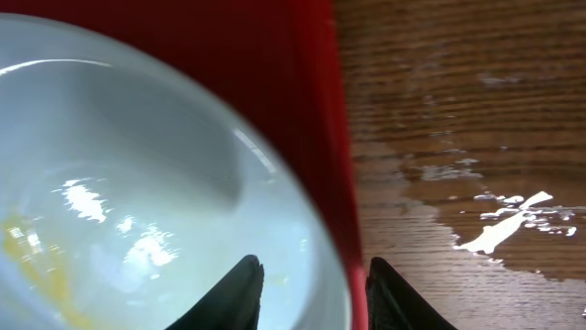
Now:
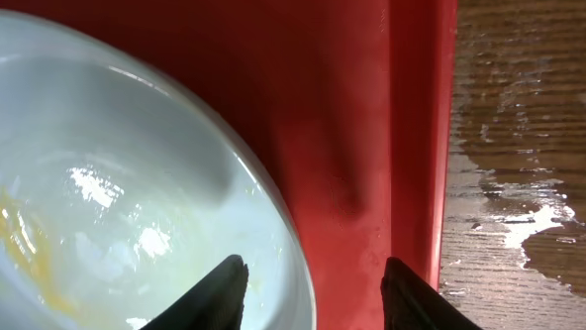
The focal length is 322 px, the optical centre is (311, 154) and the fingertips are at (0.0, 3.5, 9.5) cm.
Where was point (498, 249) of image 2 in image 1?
[429, 231]
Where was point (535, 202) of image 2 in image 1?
[455, 182]
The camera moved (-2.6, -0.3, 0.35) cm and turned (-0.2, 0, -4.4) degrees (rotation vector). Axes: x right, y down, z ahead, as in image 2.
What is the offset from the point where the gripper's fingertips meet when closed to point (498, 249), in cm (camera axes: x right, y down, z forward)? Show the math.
Same point in image 1: (429, 231)
Lens distortion: small
With the camera's turn undone = (429, 231) rotated by (0.2, 0, 4.4) degrees = (423, 239)
Shift in x = 423 - 498 = -75 px
Pixels from centre = 423 - 311 = 112 px
Depth = (focal length · move right - pixels from centre · move ahead) / shift = (322 · (-2.6) - 112 · 0.35) / (-75) = (-837.2 - 39.2) / (-75) = -876.4 / (-75) = 11.7 cm
Right of the camera = (x - centre x) · depth / focal length = (498 - 311) · 11.7 / 322 = 6.8 cm
Down from the camera = (y - centre y) · depth / focal length = (249 - 154) · 11.7 / 322 = 3.5 cm
From the fingertips = (right, down, depth) - fingertips = (6.8, 3.5, 11.7) - (0.0, 3.5, 9.5) = (6.8, 0.0, 2.2) cm
Would closing now pinch that exact spot? no
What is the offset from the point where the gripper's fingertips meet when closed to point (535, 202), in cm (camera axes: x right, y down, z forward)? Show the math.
Same point in image 1: (455, 182)
Lens distortion: small
With the camera's turn undone = (455, 182) rotated by (0.2, 0, 4.4) degrees = (452, 192)
Shift in x = 452 - 535 = -83 px
Pixels from centre = 452 - 311 = 141 px
Depth = (focal length · move right - pixels from centre · move ahead) / shift = (322 · (-2.6) - 141 · 0.35) / (-83) = (-837.2 - 49.35) / (-83) = -886.55 / (-83) = 10.7 cm
Right of the camera = (x - centre x) · depth / focal length = (535 - 311) · 10.7 / 322 = 7.4 cm
Down from the camera = (y - centre y) · depth / focal length = (202 - 154) · 10.7 / 322 = 1.6 cm
From the fingertips = (right, down, depth) - fingertips = (7.4, 1.6, 10.7) - (0.0, 3.5, 9.5) = (7.4, -1.9, 1.2) cm
Would closing now pinch that exact spot? no
